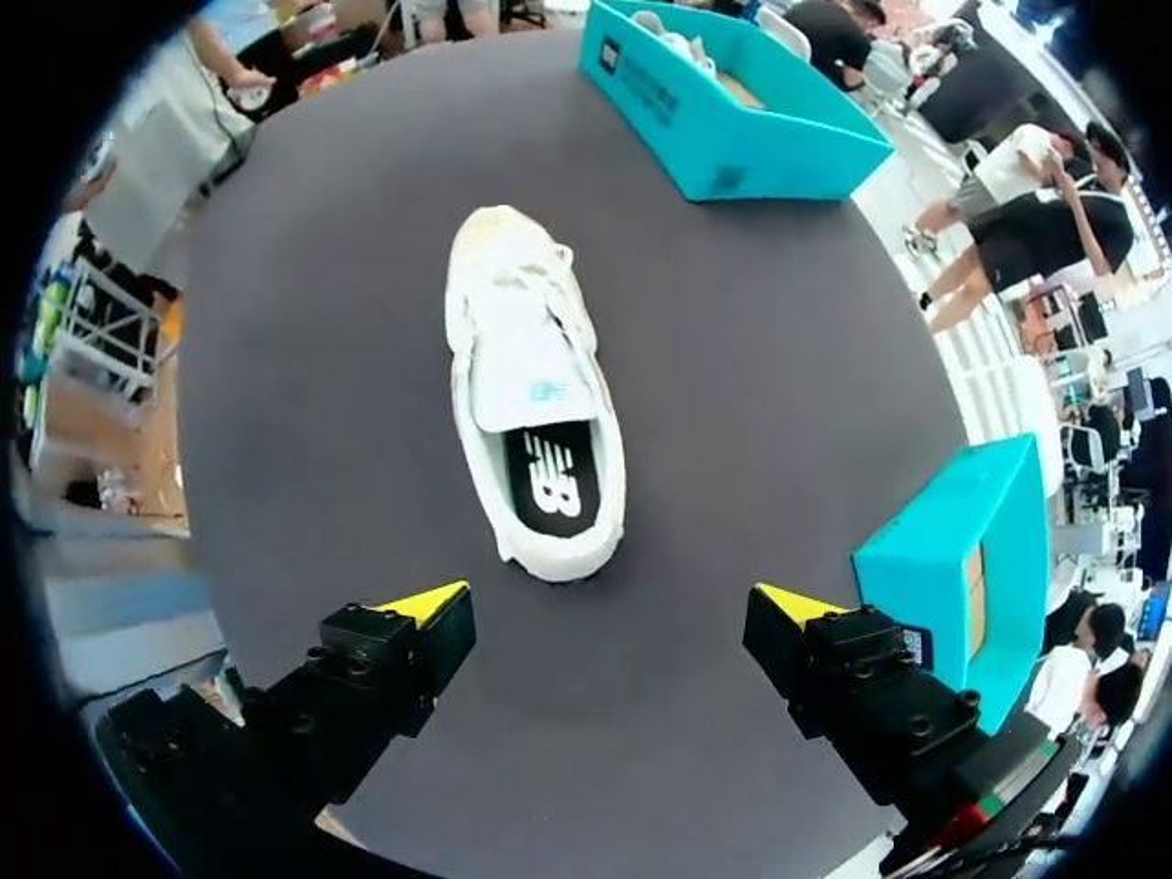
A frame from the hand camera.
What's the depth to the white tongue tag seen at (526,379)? Around 7.9 inches.
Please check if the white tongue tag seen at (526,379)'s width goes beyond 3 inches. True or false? False.
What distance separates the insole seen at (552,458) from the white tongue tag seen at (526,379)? Around 2.7 inches.
